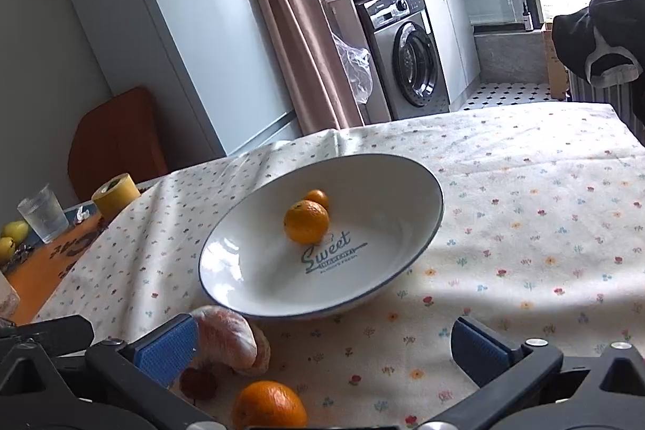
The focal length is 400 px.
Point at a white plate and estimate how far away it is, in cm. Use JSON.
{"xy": [386, 202], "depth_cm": 35.1}
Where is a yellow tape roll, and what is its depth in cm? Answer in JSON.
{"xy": [119, 193], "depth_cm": 59.9}
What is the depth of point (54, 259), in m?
0.59
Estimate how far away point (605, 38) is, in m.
0.79
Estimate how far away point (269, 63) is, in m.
1.22
